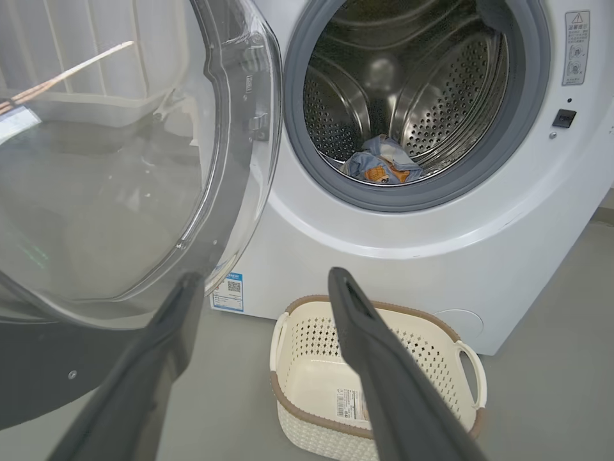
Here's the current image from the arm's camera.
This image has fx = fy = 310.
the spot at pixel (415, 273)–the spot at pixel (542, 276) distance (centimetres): 18.8
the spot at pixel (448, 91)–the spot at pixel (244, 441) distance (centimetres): 75.8
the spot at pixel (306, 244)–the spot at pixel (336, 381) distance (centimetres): 25.5
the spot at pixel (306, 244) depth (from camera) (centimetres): 52.5
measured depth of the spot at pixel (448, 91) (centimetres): 68.1
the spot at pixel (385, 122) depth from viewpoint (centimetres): 73.7
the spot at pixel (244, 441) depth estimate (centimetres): 46.6
